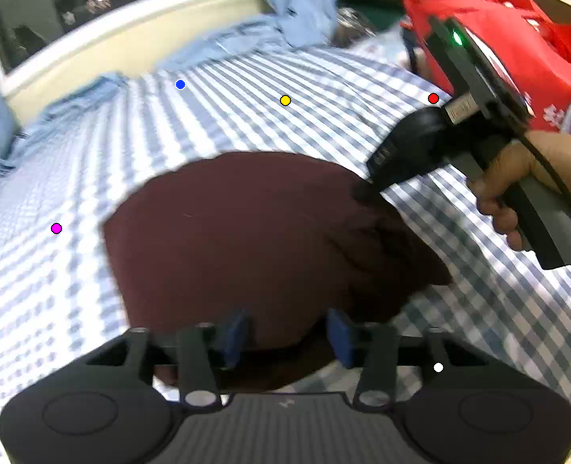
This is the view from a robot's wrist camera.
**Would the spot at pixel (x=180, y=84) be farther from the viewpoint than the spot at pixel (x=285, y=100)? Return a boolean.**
True

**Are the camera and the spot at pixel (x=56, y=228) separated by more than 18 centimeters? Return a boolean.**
True

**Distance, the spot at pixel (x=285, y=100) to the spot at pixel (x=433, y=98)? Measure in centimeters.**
31.2 centimeters.

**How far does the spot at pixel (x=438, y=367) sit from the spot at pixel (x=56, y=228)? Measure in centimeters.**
60.2 centimeters.

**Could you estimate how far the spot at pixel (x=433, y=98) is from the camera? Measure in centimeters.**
51.4 centimeters.

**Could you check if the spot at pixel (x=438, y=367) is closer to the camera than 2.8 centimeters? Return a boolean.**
False

